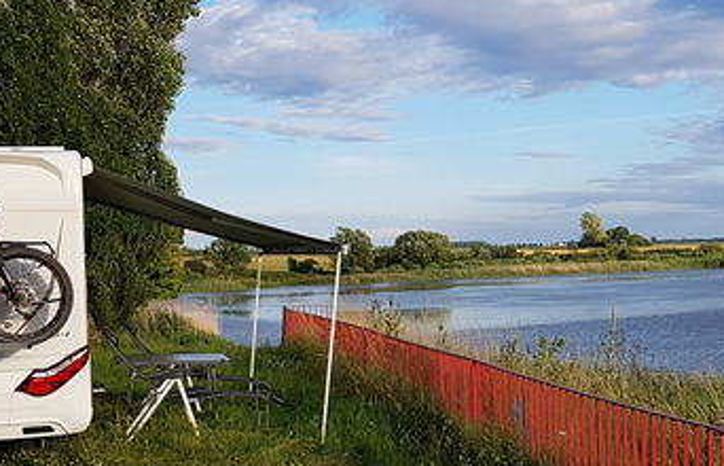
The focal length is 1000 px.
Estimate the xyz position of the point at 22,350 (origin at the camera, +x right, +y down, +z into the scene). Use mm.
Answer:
(-2472, 864, 7598)

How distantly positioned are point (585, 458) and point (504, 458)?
120cm

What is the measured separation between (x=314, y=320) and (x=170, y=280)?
30.7 feet

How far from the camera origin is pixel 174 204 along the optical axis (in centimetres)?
937

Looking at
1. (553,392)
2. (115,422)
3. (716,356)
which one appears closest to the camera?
(553,392)

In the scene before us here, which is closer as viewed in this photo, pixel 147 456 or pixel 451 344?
pixel 147 456

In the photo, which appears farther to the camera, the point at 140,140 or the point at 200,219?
the point at 140,140

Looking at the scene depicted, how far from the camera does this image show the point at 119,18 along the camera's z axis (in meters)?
19.2

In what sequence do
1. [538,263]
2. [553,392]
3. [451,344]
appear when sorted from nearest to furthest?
[553,392]
[451,344]
[538,263]

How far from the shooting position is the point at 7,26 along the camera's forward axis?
51.5ft

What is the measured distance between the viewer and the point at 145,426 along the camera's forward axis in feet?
31.5

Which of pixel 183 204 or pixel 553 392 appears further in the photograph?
pixel 183 204

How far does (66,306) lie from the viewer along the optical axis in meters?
7.69

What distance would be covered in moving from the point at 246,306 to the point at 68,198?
39967 millimetres

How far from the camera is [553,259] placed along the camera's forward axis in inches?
2803

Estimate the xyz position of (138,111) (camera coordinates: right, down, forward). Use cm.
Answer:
(-422, -231, 1961)

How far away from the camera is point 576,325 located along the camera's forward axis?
91.2 ft

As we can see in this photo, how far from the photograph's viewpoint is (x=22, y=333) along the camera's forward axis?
757cm

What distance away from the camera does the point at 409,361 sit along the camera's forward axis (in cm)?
1055

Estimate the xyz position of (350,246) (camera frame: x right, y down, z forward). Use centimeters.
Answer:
(-11, 14, 1027)

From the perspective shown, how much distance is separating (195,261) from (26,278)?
5533 centimetres

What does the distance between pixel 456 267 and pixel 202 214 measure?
6121 centimetres

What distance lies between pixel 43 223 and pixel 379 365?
4788 mm
